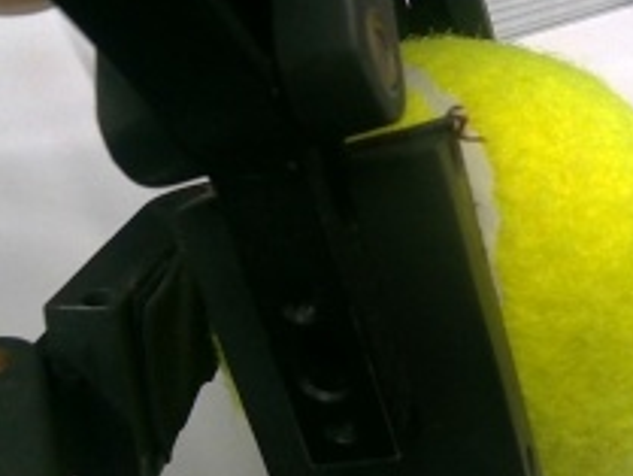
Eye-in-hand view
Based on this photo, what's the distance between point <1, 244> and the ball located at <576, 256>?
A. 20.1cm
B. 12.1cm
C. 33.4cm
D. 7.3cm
A
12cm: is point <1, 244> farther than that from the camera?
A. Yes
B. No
A
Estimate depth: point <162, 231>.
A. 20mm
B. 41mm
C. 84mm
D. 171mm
C
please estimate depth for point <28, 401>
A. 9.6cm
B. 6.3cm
B
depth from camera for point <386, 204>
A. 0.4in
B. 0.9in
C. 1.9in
C
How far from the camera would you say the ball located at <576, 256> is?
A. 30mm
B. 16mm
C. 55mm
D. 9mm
C
